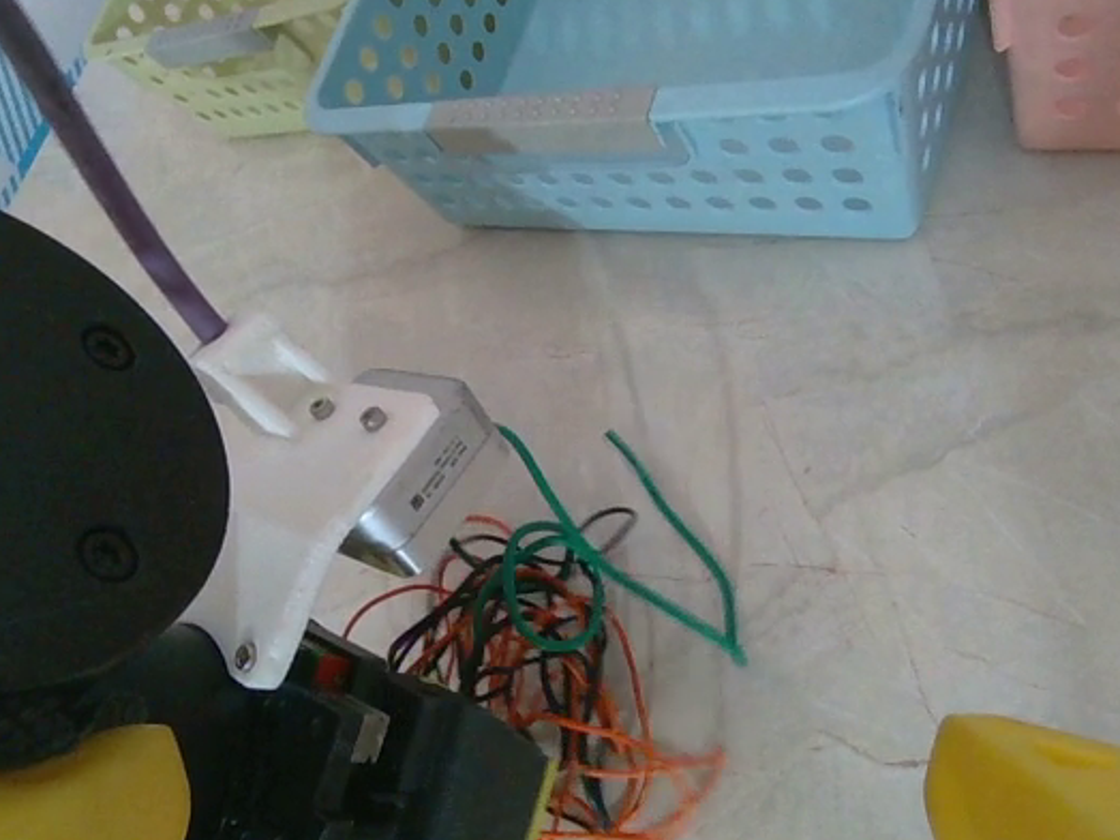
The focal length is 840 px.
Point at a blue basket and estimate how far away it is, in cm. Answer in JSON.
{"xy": [500, 123], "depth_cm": 24.7}
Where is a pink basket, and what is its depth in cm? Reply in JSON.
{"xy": [1114, 20], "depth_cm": 19.4}
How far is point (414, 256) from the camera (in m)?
0.373
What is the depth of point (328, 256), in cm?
40.2
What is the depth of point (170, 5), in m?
0.454
